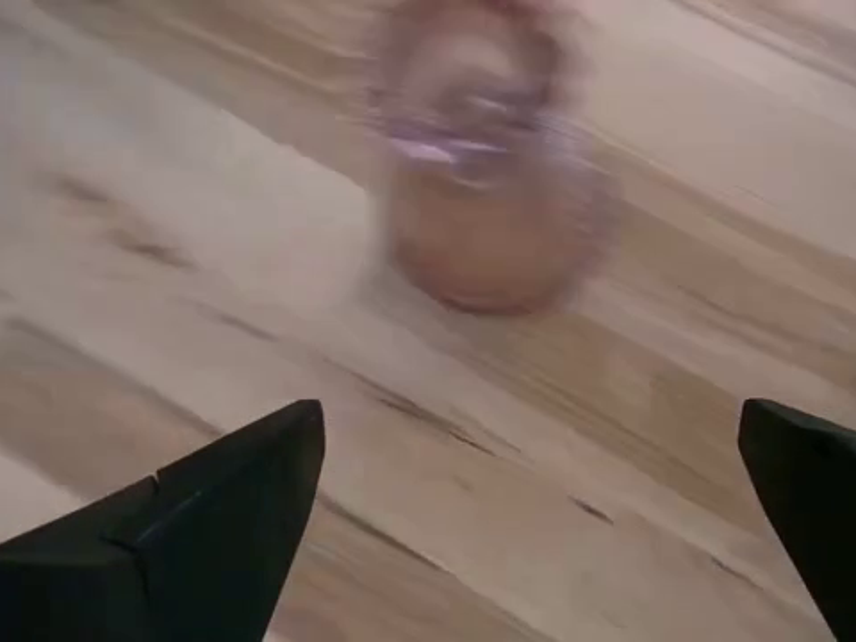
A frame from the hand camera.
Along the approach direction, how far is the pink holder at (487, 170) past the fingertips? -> 9.5cm
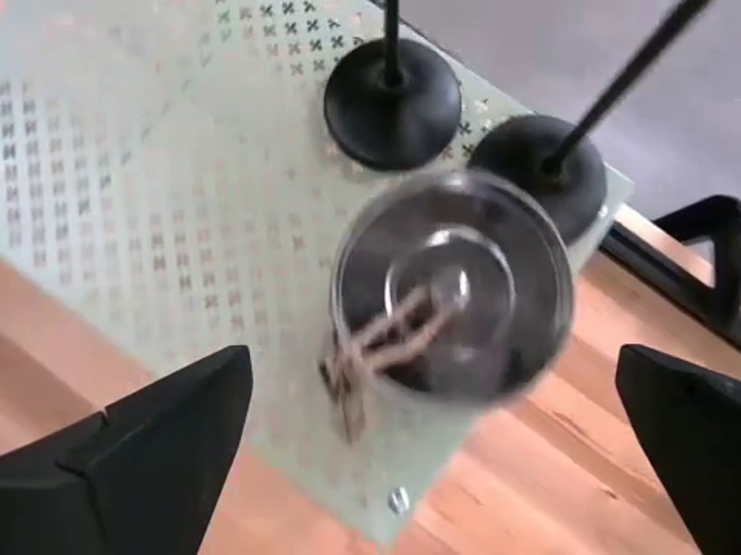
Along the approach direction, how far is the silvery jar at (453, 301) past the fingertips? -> 4.6cm
